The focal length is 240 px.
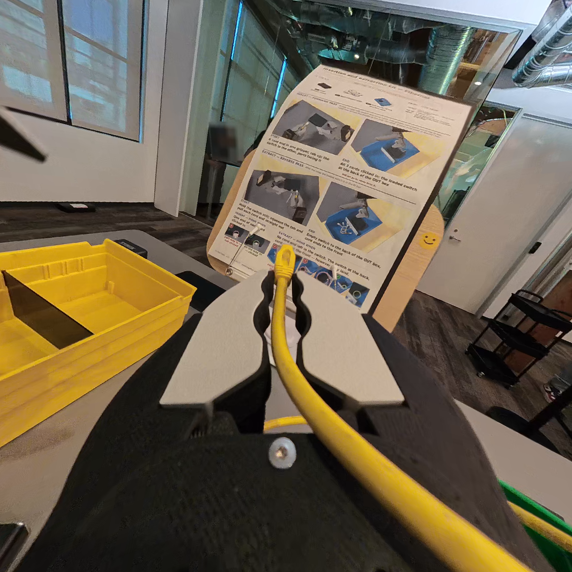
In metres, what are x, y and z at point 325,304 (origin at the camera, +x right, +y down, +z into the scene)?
(0.016, 0.008, 0.100)

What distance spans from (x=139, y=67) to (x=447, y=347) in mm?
4301

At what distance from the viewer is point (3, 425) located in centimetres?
22.3

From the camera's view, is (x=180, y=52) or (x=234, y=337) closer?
(x=234, y=337)

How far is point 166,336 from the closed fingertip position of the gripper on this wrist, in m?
0.33

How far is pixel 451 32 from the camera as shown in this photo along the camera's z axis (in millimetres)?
2592

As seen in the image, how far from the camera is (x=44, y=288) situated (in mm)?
373

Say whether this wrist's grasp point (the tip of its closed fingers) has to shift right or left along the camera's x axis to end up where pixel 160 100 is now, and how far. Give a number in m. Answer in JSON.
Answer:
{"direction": "left", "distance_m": 1.476}

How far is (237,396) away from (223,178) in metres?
4.34

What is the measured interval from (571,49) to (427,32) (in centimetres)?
163.6

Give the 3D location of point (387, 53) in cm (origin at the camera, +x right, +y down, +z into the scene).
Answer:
(138.5, -318.7, 328.5)

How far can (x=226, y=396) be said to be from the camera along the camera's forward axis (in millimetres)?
65

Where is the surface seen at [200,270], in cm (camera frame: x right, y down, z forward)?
(-23.3, -4.1, 65.8)

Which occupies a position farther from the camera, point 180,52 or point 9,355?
point 180,52

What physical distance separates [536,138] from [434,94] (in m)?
3.80

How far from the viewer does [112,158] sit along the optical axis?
2639 millimetres

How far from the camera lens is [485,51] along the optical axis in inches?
106.35

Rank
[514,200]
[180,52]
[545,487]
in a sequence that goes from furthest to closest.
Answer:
[514,200], [180,52], [545,487]

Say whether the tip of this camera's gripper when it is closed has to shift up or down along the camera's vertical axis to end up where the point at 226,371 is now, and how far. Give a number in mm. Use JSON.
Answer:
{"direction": "down", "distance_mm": 32}

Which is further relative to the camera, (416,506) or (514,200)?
(514,200)

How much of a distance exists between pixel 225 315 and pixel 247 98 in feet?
17.02

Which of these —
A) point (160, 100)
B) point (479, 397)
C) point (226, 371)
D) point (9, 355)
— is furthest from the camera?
point (160, 100)

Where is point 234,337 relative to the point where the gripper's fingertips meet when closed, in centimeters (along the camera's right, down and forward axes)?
(-1.6, 2.5, -6.1)

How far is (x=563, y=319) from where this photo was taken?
175.4 cm

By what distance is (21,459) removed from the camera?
233 millimetres

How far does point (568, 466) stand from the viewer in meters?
0.46

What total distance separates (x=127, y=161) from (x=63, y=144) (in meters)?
0.62
